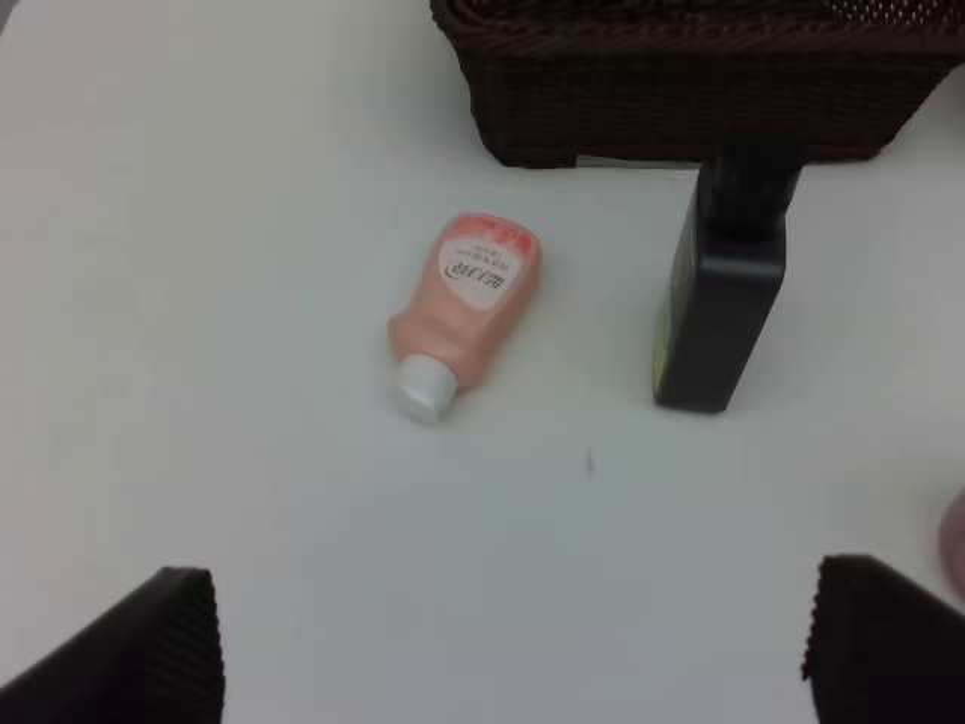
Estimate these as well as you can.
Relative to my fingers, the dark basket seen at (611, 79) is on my right.
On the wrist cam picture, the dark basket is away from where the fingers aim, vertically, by 28 mm up.
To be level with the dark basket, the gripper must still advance 385 mm.
